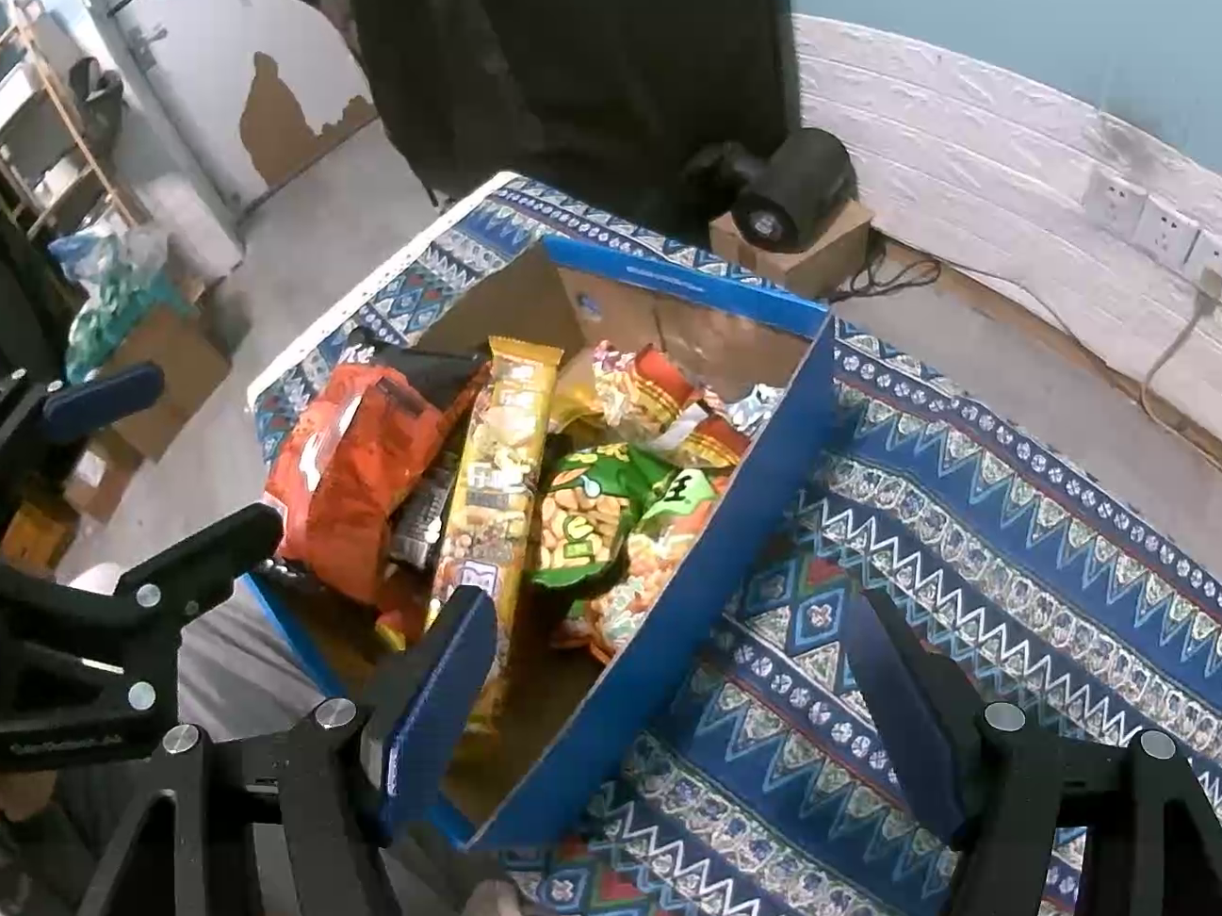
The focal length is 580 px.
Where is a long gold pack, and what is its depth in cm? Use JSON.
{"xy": [497, 482], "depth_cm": 27.8}
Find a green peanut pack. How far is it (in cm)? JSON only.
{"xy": [592, 520], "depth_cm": 28.0}
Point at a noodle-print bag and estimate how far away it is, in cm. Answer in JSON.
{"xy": [658, 388], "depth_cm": 27.5}
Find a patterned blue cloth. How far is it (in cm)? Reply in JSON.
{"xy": [1025, 548], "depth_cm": 30.2}
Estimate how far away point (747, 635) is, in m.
0.30
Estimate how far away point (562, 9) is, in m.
0.50
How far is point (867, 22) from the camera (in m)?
0.64
